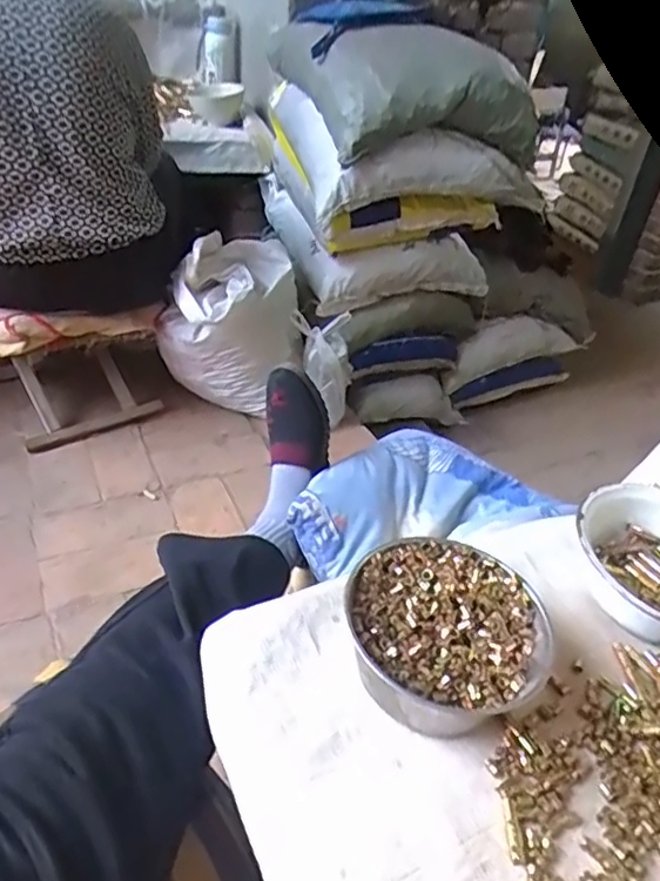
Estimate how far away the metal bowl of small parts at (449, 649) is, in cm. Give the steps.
Endpoints: (351, 635), (553, 635)
Actual size ≈ 16.2 cm
Size in pixels = 553 - 351 = 202 px
Focal length ≈ 670 px
Distance = focal length * actual size / size in pixels = 670 * 16.2 / 202 = 53.7 cm
